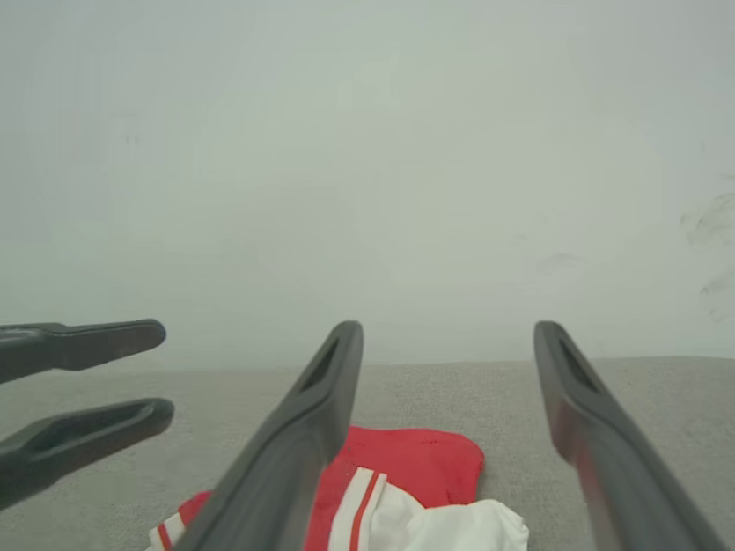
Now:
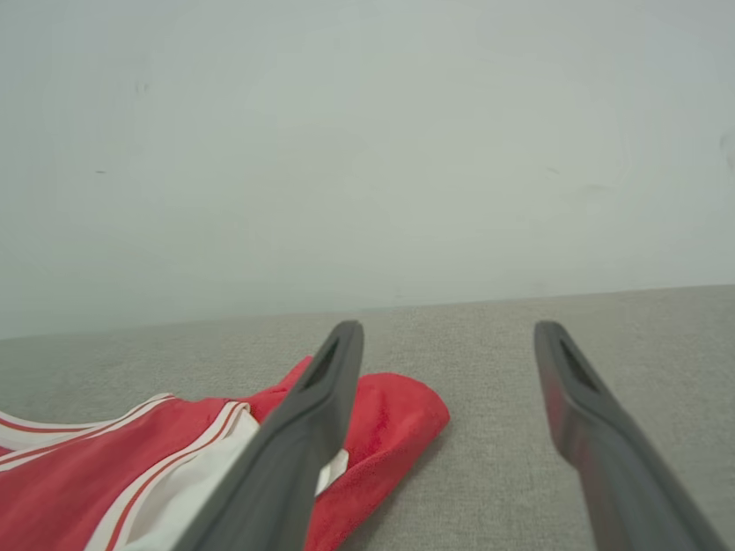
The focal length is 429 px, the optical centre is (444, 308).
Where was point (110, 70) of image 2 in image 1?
[108, 123]
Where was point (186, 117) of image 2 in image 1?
[179, 171]
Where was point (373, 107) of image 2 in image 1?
[360, 174]
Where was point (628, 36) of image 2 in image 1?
[597, 125]
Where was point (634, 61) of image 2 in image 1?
[601, 147]
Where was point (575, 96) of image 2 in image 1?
[548, 174]
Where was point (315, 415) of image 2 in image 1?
on the gripper
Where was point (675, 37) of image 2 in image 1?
[638, 128]
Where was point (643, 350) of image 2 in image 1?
hidden
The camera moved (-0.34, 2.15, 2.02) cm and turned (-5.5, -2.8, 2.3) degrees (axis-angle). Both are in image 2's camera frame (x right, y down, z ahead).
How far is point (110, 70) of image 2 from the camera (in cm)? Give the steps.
Match in image 1: (108, 123)
Lens distortion: too large to triangulate
Depth by eye: about 51.9 cm
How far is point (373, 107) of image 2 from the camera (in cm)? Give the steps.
Match in image 1: (360, 174)
Lens distortion: small
Without the rotation = (360, 174) rotated by (5.5, 2.8, -2.3) degrees = (373, 132)
Shift in y = 132 - 107 = 25 px
Pixels from centre = 132 - 308 = -176 px
Depth = (focal length * move down - pixels from centre * move ahead) / shift = (429 * 2.15 - (-176) * 2.02) / 25 = (922.35 - (-355.52)) / 25 = 1277.87 / 25 = 51.1 cm
